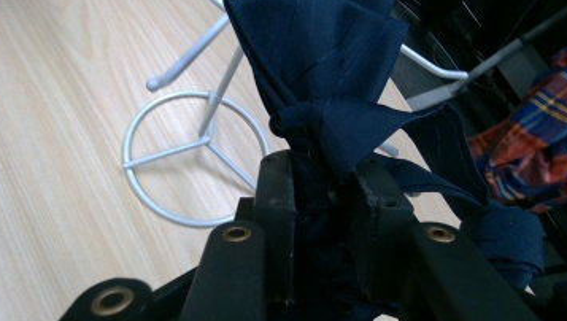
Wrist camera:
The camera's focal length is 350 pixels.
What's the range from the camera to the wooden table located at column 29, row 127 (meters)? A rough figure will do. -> 0.28 meters
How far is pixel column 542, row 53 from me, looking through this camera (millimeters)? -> 1349 millimeters
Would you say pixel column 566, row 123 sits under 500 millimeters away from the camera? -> no
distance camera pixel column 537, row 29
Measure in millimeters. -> 1314 millimeters
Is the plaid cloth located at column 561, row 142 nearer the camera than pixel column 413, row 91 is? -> yes
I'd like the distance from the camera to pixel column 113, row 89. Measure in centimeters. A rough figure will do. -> 32 centimeters
